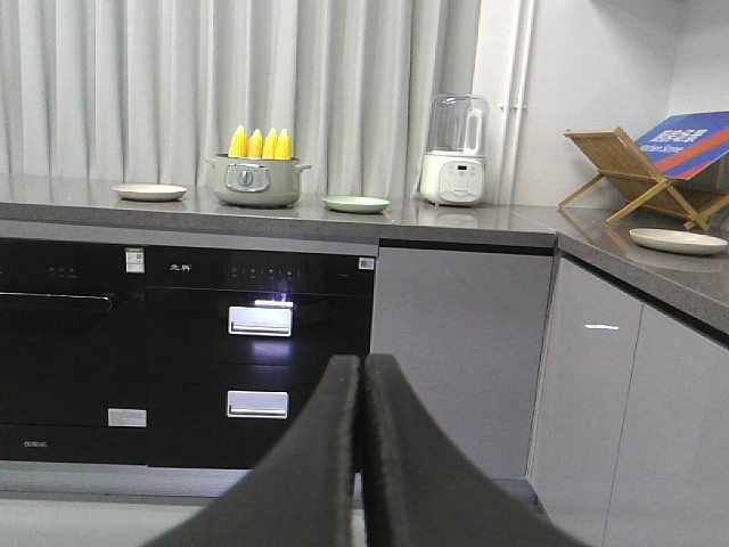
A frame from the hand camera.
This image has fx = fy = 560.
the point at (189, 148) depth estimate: 2.01 metres.
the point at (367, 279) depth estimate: 1.48 metres.
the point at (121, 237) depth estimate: 1.43 metres.
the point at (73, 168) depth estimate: 2.01 metres.
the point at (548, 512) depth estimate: 1.48 metres.
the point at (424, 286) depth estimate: 1.49 metres.
